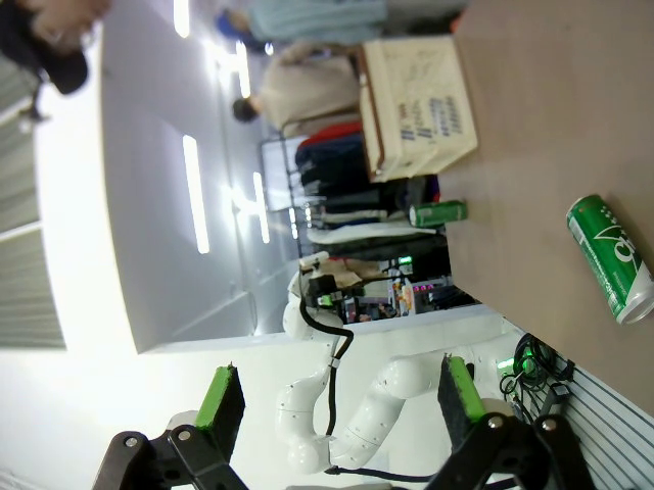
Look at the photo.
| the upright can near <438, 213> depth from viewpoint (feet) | 2.8 |
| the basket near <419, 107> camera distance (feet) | 2.3 |
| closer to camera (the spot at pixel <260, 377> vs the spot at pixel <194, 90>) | spot at pixel <260, 377> |
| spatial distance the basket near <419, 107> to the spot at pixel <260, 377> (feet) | 4.6 |
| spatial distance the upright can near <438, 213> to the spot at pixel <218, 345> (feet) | 4.5 |
